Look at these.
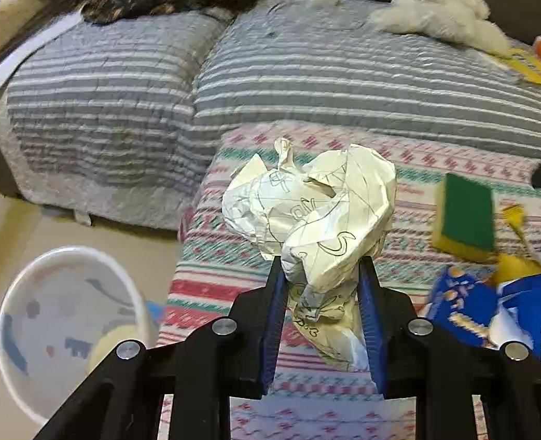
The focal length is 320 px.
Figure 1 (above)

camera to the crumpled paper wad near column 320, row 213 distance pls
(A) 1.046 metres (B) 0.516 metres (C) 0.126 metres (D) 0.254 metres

C

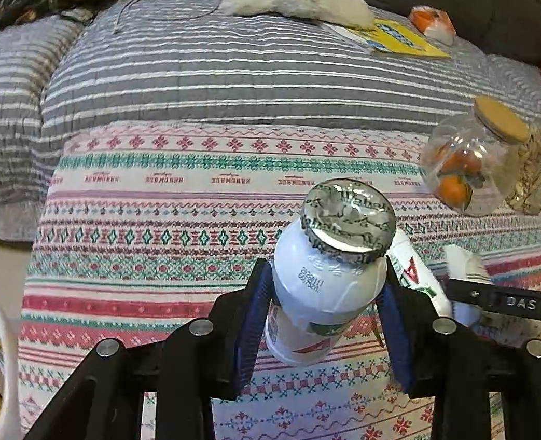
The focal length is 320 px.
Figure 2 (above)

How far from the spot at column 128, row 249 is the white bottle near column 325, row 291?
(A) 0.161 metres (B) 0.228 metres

B

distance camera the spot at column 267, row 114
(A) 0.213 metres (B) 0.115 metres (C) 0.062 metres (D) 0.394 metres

D

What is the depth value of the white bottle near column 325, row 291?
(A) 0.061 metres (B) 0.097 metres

B

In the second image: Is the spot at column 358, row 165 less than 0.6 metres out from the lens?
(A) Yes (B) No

A

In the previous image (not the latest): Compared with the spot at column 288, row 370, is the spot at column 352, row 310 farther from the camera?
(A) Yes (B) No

B

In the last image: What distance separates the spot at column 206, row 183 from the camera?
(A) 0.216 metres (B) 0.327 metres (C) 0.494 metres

B

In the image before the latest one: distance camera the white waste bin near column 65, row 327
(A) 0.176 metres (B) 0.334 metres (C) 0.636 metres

B

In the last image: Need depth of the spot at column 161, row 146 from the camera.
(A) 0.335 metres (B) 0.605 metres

A

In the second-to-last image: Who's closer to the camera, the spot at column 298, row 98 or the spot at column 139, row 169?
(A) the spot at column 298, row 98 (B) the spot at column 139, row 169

A

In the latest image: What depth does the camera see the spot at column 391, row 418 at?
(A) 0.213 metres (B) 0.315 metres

A

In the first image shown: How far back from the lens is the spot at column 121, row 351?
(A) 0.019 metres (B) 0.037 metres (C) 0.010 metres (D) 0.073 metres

D

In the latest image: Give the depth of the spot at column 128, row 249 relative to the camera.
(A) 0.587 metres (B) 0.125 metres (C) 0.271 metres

C

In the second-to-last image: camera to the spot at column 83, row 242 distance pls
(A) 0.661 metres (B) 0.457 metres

A

